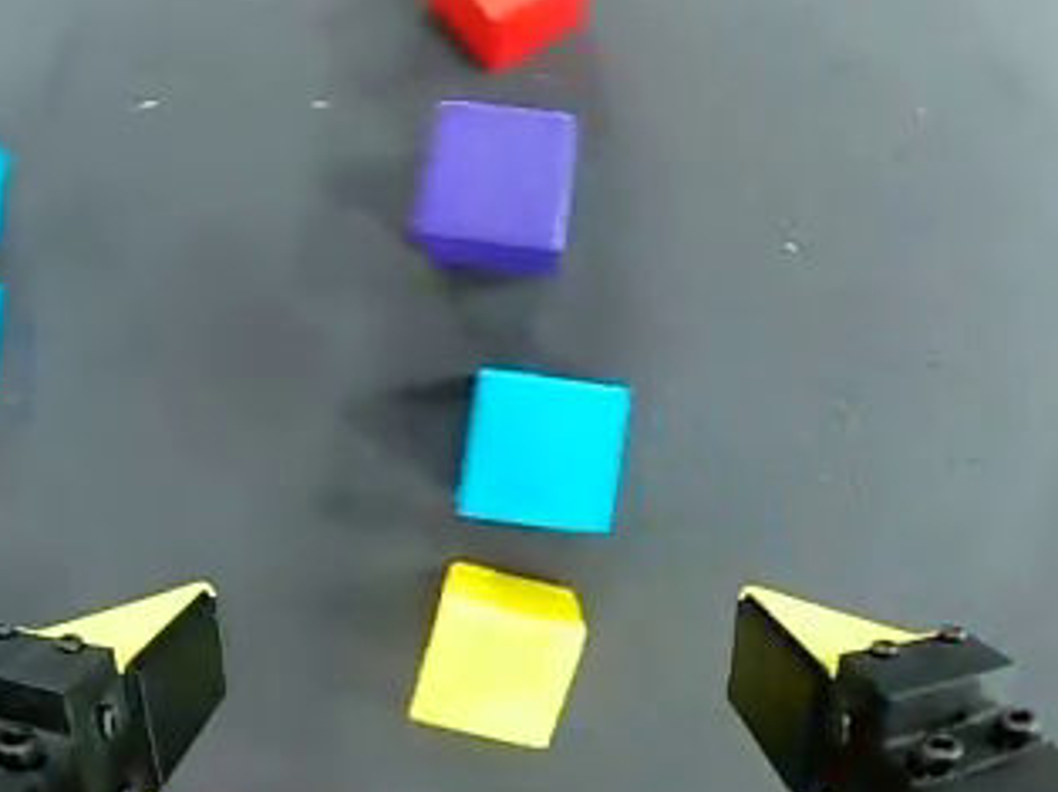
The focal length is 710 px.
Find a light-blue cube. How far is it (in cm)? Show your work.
Location: (550, 439)
Edge pixels: (469, 441), (622, 463)
Apparent size = √((622 − 469)² + (463 − 441)²) = 155 px
True size ≈ 3.1 cm
Depth = focal length × true size / apparent size = 710 × 3.1 / 155 = 14.2 cm
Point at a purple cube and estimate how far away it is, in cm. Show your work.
Location: (496, 187)
Edge pixels: (423, 180), (571, 197)
Apparent size = √((571 − 423)² + (197 − 180)²) = 149 px
True size ≈ 3.0 cm
Depth = focal length × true size / apparent size = 710 × 3.0 / 149 = 14.3 cm
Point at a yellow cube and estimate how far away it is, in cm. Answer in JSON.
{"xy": [503, 645], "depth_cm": 13.3}
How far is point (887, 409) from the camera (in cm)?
16.6
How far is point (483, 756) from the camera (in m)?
0.16
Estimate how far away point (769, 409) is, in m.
0.17
